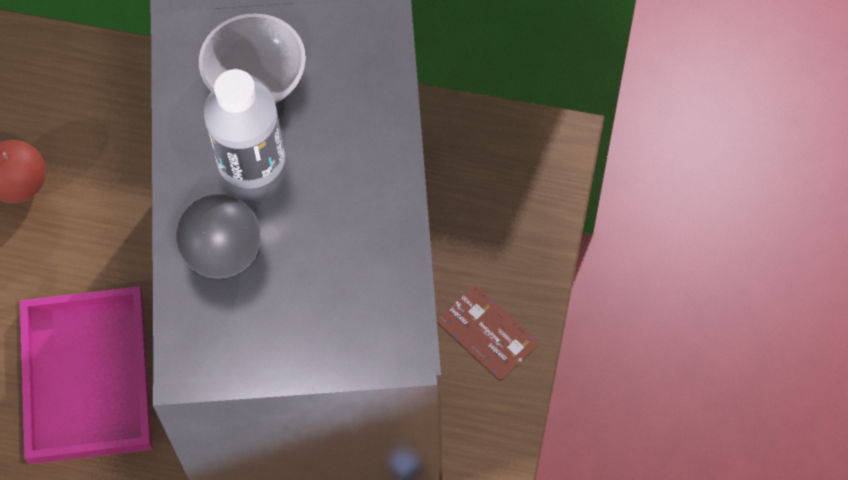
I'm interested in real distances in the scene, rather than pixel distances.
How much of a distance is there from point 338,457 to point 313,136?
0.28 metres

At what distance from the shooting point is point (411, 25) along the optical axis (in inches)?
57.17

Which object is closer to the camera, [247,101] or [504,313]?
[247,101]

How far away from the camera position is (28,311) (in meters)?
1.64

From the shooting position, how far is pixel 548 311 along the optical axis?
64.86 inches

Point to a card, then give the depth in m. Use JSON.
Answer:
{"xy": [488, 332], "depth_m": 1.639}

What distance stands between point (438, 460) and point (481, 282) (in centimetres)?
22.7

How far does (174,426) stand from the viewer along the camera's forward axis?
1.36m

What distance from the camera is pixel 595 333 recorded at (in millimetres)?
2582

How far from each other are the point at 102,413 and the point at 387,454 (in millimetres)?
303

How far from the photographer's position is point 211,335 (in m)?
1.34

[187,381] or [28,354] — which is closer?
[187,381]

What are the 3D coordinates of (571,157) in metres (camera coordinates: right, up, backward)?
(0.148, 0.083, -1.716)

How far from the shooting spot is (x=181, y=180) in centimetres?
139.5

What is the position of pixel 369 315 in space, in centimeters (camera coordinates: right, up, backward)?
(-4.3, -5.9, -134.4)

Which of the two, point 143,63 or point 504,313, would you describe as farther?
point 143,63

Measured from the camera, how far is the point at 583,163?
1.71 meters

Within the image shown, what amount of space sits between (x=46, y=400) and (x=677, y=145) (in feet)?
4.48

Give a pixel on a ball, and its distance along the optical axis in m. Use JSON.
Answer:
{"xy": [218, 236], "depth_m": 1.305}
